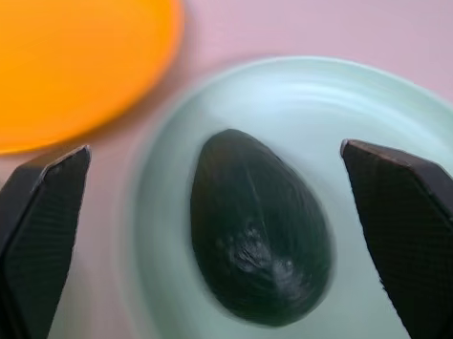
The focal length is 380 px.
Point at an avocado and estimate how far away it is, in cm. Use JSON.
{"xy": [260, 231], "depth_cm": 13.2}
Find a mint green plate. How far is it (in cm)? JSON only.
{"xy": [376, 130], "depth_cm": 20.3}
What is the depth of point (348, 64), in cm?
20.8
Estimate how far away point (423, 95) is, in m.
0.199
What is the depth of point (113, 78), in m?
0.225
